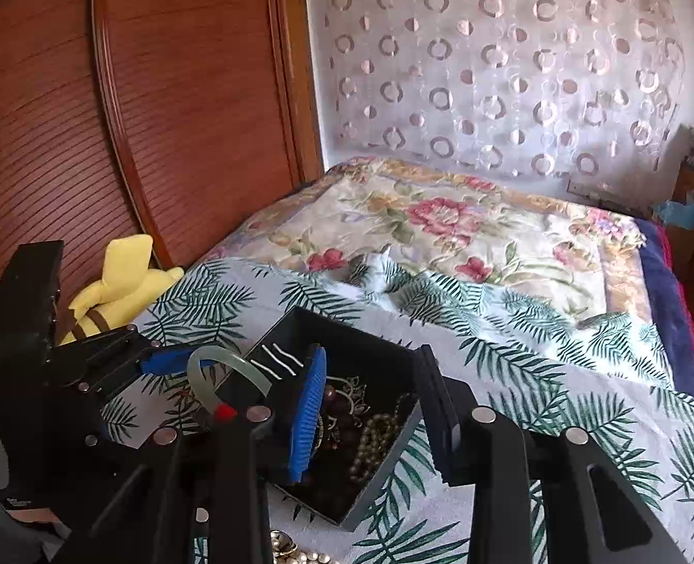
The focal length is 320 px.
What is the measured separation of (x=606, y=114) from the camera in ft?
3.673

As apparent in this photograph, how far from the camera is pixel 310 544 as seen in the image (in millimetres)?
161

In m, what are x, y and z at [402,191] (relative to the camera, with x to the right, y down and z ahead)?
(0.213, -0.355, 1.186)

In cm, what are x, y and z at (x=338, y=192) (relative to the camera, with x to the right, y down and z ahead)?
(-3.4, -33.5, 115.1)

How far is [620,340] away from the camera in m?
0.491

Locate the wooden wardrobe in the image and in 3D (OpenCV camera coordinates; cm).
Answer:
(140, 110), at (-58.5, -46.8, 64.4)

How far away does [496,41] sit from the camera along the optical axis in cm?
123.2

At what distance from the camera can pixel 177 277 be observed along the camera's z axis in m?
0.762

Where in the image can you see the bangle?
(228, 367)

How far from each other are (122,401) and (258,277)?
234mm

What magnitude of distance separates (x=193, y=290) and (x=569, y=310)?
78.1 cm

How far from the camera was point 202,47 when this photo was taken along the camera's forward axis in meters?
0.719

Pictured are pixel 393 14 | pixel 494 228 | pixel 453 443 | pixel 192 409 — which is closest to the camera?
pixel 453 443

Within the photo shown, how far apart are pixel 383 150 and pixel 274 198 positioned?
43.82 inches

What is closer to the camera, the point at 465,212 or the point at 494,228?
the point at 494,228

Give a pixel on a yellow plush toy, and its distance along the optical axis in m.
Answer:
(120, 279), 0.532 m

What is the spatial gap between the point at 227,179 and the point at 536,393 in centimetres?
109.0

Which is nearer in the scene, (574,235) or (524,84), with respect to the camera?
(574,235)

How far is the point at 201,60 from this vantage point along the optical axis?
74.3 centimetres

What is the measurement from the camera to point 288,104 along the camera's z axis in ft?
3.725
